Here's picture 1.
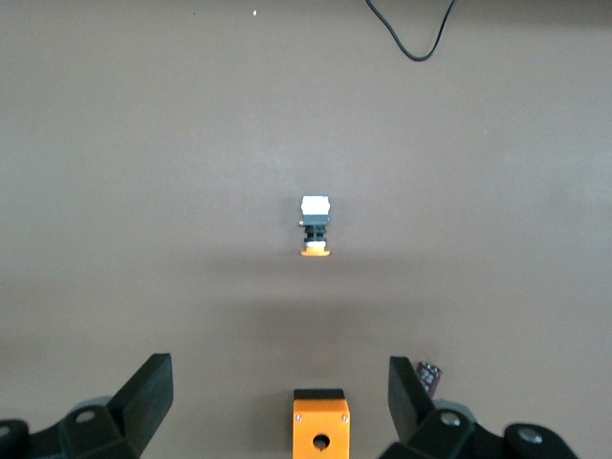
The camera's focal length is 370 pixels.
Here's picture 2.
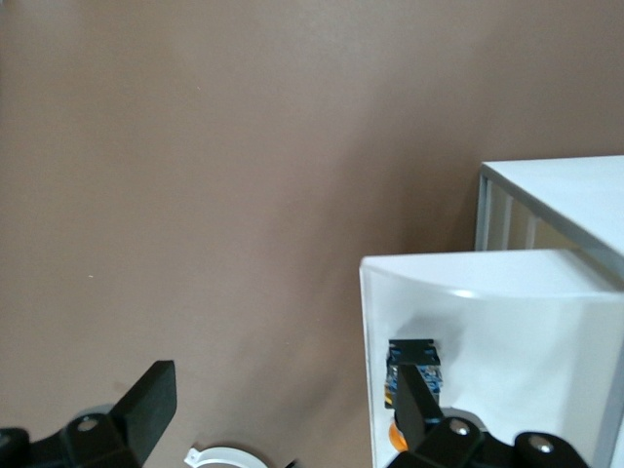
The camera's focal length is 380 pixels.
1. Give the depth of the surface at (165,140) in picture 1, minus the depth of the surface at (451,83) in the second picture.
0.097 meters
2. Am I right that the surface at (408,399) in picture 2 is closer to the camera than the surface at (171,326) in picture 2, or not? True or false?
True
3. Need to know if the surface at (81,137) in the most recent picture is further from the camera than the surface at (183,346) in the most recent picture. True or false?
False
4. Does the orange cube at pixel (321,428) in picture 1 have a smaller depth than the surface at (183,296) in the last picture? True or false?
True
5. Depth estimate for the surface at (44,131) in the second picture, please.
0.473 meters
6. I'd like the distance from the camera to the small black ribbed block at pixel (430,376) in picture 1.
0.503 meters
